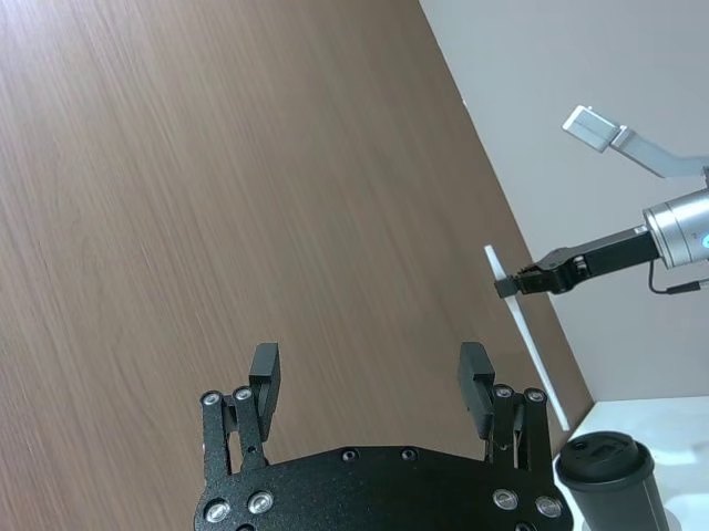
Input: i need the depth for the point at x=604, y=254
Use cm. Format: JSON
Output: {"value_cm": 38.7}
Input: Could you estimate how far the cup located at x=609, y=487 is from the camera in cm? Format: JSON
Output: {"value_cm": 39.7}
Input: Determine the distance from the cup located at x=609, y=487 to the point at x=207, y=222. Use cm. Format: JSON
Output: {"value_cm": 44.8}
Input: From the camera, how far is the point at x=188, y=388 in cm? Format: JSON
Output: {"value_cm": 36.5}
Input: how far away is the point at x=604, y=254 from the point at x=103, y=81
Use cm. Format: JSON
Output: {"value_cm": 47.5}
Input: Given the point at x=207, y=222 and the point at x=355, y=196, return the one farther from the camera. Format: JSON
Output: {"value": "point at x=355, y=196"}
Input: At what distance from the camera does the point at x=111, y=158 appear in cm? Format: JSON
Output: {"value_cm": 37.4}
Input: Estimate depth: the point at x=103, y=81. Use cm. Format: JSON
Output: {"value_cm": 38.8}
